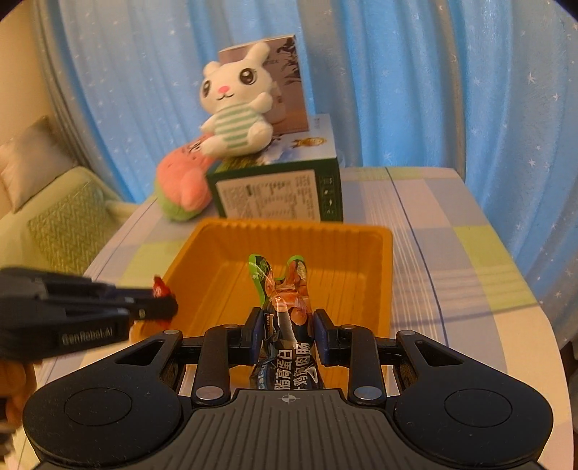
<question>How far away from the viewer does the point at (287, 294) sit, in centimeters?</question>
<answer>14.0 centimeters or so.</answer>
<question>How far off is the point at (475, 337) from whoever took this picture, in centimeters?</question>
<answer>The point at (475, 337) sits about 25.2 centimeters away.</answer>
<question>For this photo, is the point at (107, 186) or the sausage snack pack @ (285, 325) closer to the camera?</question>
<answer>Should be the sausage snack pack @ (285, 325).</answer>
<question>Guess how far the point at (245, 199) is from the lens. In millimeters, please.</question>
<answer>412 millimeters or so.</answer>
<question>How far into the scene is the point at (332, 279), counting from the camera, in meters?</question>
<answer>Maybe 0.356 meters.</answer>
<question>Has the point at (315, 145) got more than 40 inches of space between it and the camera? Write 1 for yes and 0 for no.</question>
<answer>0</answer>
